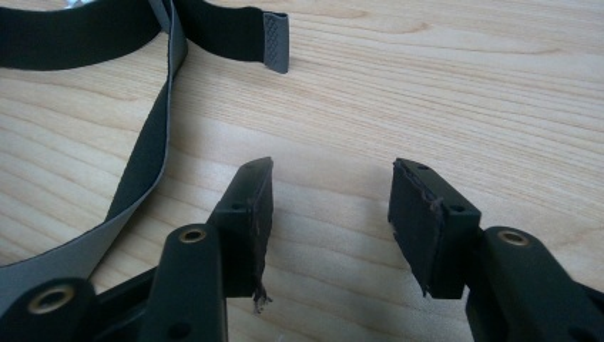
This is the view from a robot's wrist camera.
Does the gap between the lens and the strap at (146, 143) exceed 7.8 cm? Yes.
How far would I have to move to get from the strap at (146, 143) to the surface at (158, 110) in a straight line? Approx. 1.5 cm.
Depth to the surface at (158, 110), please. Approx. 12.6 cm.
